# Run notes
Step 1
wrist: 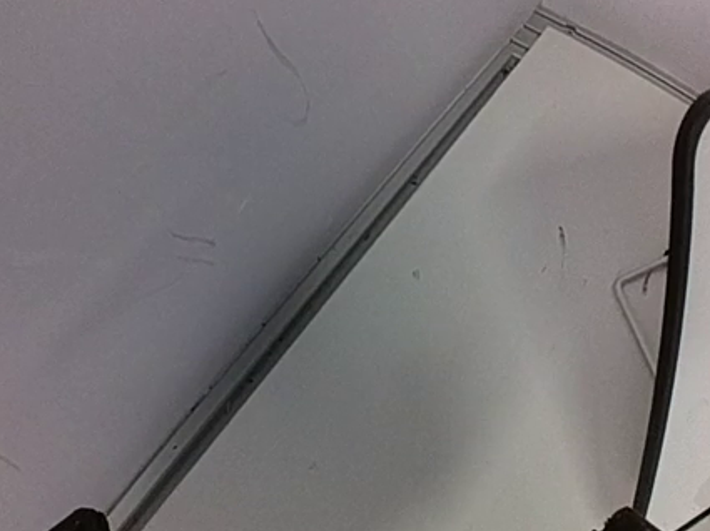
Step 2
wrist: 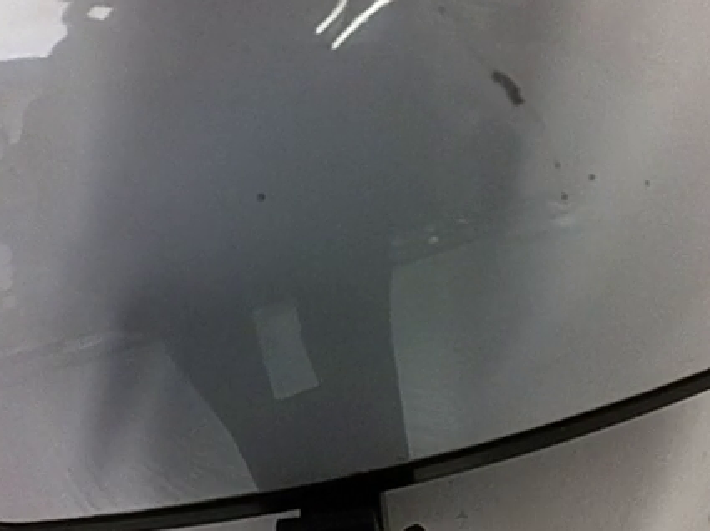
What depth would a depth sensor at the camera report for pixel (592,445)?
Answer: Around 10.6 cm
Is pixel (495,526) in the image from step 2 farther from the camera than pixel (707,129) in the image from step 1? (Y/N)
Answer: N
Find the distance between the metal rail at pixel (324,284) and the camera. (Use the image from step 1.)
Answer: Around 31.9 cm
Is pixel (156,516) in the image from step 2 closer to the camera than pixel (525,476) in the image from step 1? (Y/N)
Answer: Y
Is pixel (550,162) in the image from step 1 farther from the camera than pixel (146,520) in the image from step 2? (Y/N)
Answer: Y
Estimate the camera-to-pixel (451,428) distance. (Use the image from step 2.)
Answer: Around 10.4 cm
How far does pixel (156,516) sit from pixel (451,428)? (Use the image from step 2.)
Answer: Around 5.9 cm
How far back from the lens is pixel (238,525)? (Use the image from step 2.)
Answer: Around 9.7 cm
